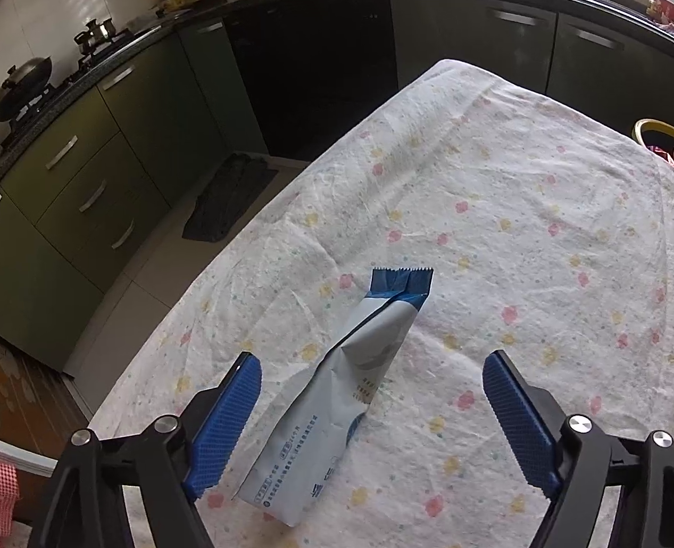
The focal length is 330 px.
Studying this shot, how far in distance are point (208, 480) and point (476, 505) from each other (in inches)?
4.20

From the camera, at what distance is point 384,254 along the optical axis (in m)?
0.177

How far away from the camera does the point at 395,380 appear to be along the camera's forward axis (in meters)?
0.141

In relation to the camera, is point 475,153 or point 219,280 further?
point 475,153

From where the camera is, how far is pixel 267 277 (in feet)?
0.514

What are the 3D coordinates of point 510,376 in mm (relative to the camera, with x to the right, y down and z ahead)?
(52, 32, 87)

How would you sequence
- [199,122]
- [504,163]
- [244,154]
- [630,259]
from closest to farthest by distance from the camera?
1. [630,259]
2. [504,163]
3. [199,122]
4. [244,154]

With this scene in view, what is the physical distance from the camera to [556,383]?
0.122 meters

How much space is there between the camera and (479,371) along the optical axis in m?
0.135

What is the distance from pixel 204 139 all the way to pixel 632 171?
1.490 m

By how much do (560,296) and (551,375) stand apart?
0.045 m

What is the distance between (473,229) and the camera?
17.9 cm

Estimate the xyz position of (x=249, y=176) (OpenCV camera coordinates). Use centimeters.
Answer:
(-40.3, -43.8, 141.2)

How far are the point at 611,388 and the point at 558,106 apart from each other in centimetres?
26.5

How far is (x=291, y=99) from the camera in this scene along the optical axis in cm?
102.5

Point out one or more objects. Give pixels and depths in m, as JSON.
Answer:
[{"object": "blue-and-white wrapper", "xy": [340, 390], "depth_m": 0.124}, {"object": "table", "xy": [556, 252], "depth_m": 0.159}]

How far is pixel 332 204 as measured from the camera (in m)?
0.177

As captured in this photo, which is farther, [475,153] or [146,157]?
[146,157]
